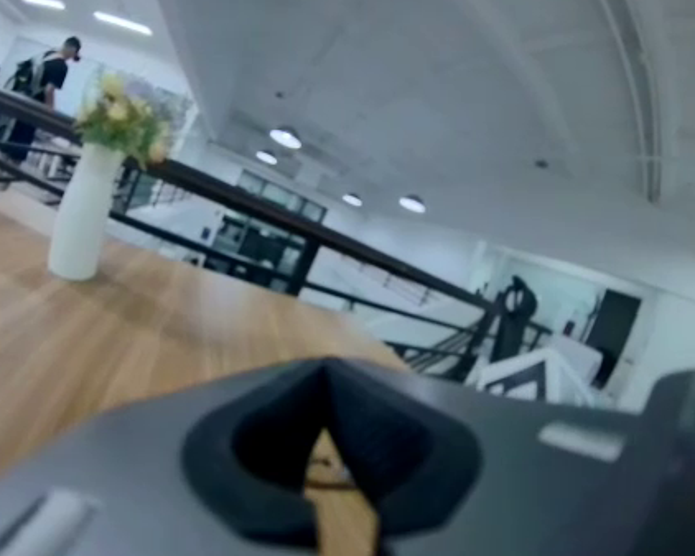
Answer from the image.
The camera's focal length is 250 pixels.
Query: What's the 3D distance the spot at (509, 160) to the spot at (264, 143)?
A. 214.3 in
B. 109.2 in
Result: A
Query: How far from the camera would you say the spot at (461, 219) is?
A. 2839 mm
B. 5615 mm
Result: B
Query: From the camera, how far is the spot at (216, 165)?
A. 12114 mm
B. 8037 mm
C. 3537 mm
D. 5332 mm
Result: D
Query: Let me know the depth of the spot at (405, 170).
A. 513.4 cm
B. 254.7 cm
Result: A
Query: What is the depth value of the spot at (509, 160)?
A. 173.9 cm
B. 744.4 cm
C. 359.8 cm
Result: C
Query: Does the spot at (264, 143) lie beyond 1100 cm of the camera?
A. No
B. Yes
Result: A
